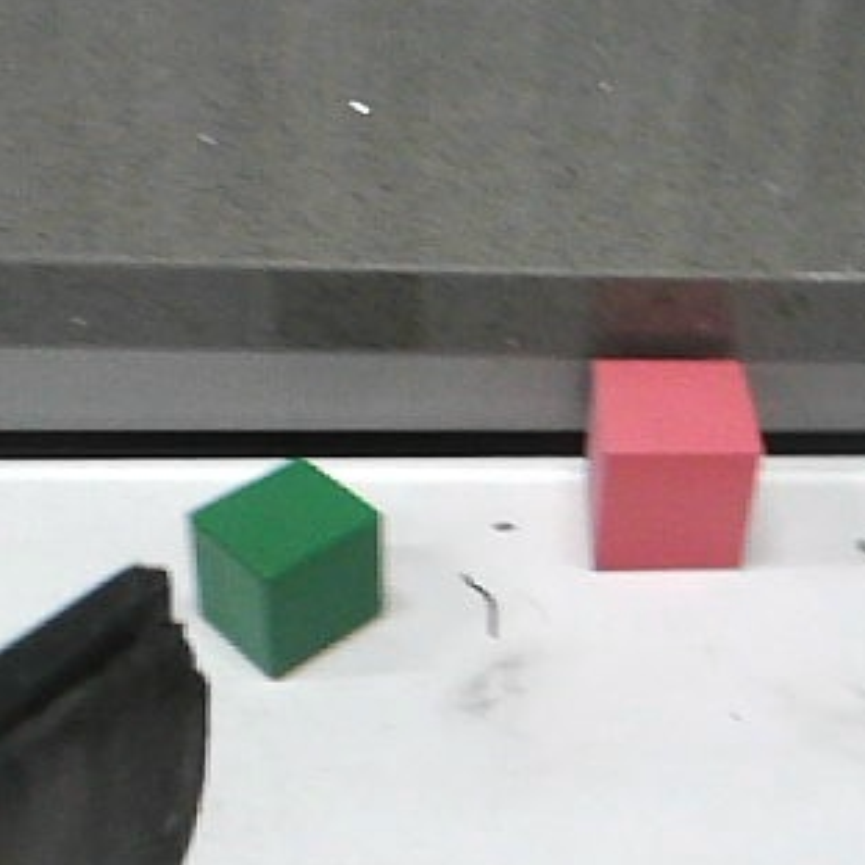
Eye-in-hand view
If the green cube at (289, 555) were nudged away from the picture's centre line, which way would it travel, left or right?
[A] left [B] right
[A]
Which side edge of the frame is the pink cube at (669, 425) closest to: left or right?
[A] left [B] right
[B]
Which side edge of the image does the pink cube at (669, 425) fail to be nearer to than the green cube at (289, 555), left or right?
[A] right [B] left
[B]
